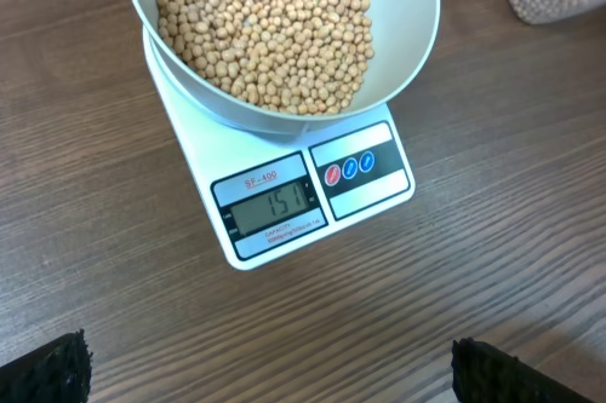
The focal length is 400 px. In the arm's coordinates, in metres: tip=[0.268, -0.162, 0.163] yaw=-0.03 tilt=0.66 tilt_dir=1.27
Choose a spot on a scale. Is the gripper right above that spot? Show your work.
Scale: at (289, 189)
Going straight down, the gripper lands at: (225, 314)
Offset right in the picture ≈ 0.039 m
Offset up in the picture ≈ 0.083 m
Picture right, in the arm's axes = (cos(yaw), sin(yaw)) = (cos(-0.03), sin(-0.03)) = (1.000, -0.030)
Picture up, in the arm's axes = (-sin(yaw), cos(yaw)) = (0.030, 1.000)
Move = offset right × picture right + offset up × picture up = 0.039 × (1.000, -0.030) + 0.083 × (0.030, 1.000) = (0.041, 0.082) m
Goal = tip + move = (0.268, -0.162) + (0.041, 0.082) = (0.309, -0.080) m
Length of the move = √(0.041² + 0.082²) = 0.092 m
Lined up (within 0.02 m)? 0.092 ≥ 0.02, so no
